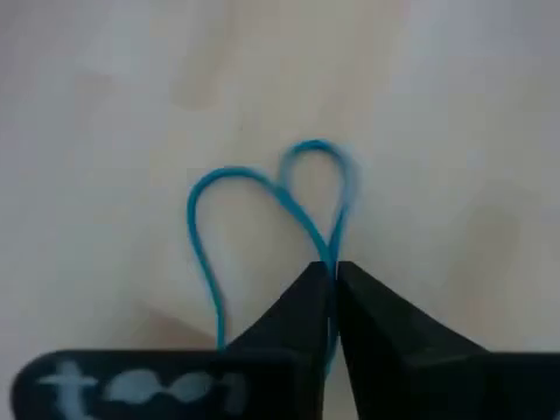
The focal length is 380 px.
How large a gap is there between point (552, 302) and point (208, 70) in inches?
5.15

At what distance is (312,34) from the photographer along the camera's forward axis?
0.423ft

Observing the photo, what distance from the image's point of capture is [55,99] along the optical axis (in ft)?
0.421

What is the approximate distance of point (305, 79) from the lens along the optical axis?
0.412ft

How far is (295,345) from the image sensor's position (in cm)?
6.1

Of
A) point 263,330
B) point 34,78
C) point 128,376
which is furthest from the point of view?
point 34,78

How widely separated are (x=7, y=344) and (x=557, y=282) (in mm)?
164

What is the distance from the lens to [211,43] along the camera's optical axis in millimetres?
130

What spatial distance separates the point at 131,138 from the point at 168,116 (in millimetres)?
14

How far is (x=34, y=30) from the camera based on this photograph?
0.439 feet

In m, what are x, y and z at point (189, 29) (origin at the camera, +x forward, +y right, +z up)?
(0.131, -0.031, 0.062)

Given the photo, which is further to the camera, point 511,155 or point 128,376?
point 511,155

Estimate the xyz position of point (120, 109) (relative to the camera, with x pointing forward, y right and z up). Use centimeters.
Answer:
(12.7, -5.2, 3.3)

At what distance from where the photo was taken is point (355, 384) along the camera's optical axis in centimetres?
8.4

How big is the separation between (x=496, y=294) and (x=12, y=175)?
155 mm

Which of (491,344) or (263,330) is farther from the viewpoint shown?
(491,344)

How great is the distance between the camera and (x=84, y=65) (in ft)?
0.428
